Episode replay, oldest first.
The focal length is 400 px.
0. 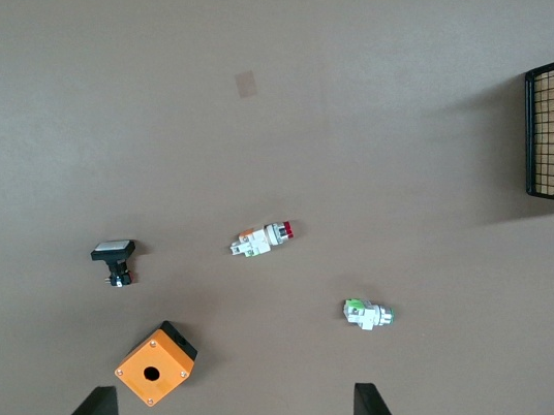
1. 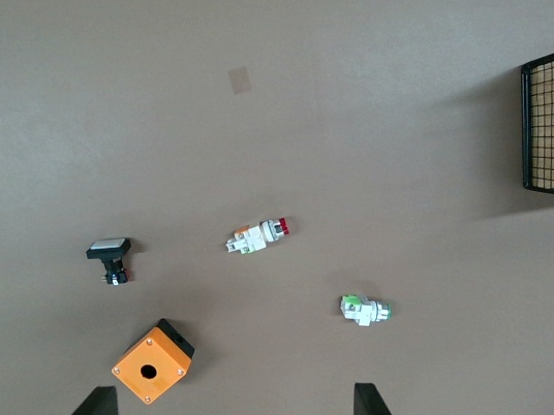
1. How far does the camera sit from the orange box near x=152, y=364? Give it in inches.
21 in.
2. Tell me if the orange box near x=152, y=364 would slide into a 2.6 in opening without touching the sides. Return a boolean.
False
